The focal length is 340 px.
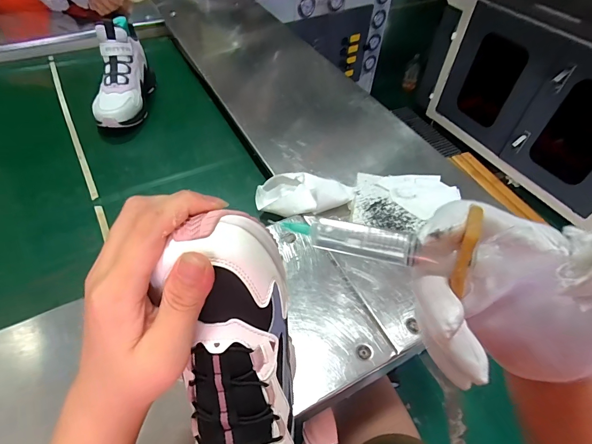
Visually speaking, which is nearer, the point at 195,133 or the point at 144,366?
the point at 144,366

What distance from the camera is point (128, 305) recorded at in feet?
0.563

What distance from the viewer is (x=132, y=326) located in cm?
17.3

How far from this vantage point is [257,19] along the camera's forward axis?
1021 mm

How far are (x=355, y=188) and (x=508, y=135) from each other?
1.338 meters

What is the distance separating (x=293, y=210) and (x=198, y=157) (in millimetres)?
246

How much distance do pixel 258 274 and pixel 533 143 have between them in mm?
1650

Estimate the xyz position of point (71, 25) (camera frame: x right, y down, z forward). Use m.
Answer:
(-0.636, -0.554, 0.956)

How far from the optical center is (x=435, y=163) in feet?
1.917

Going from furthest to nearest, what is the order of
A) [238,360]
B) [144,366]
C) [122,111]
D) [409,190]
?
[122,111] > [409,190] > [238,360] > [144,366]

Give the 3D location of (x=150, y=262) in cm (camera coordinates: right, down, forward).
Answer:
(-7.5, 2.1, 17.5)

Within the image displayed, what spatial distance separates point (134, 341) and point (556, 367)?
23.4 centimetres

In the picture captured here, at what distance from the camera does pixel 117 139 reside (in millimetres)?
671

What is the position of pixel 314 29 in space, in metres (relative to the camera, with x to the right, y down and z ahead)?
(0.081, -0.847, 1.503)

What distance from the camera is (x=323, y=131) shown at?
662mm

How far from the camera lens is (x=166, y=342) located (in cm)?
17.5

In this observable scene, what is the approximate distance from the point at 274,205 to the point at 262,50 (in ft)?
2.442

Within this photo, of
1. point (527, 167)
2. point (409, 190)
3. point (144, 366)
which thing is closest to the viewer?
point (144, 366)

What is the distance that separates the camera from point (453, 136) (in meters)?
1.788

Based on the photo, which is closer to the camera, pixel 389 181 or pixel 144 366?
pixel 144 366

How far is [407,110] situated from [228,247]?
1.937 meters

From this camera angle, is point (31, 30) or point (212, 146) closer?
point (212, 146)

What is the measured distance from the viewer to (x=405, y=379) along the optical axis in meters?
1.119
